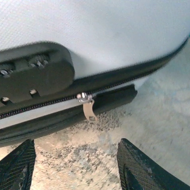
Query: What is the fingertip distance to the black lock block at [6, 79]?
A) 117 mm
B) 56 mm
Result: B)
